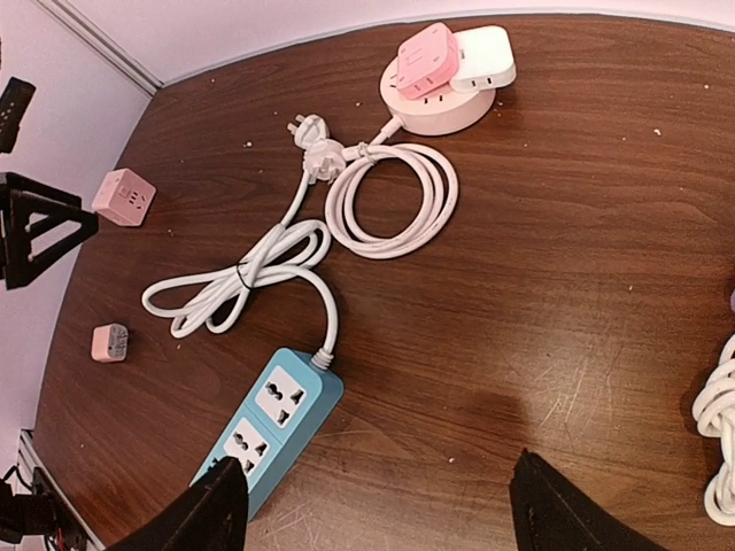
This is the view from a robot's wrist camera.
(1) Numbering the items starting from the image's left edge, which gets number 1, the white plug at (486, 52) or the teal power strip?
A) the white plug
B) the teal power strip
Solution: B)
(2) If the photo were rotated 180 degrees, which side of the teal power strip would the white plug be on, left or right?
A) left
B) right
Solution: A)
